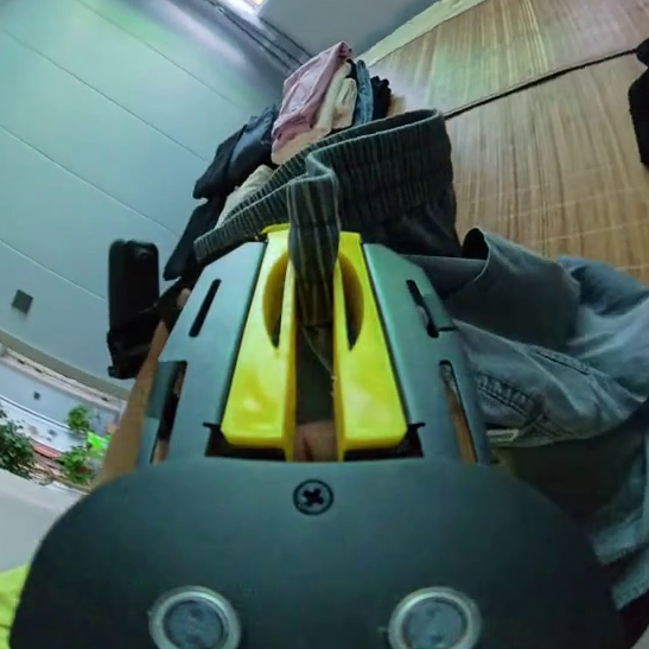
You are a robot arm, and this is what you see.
What is the depth value of the spot at (x=44, y=255), in meters? Leave out the unit. Answer: 1.64
How far is the spot at (x=230, y=29) from me, looking through this camera, in meters? Leave out the unit. Answer: 2.03
For this image, is the camera closer to the spot at (x=472, y=163) or not, when compared with the spot at (x=97, y=30)? Answer: yes
